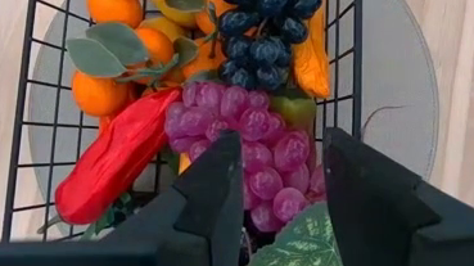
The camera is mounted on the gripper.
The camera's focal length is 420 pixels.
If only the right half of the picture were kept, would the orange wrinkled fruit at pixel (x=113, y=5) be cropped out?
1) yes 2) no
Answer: 1) yes
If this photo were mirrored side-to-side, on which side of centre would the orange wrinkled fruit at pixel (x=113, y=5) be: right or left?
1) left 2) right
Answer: 2) right
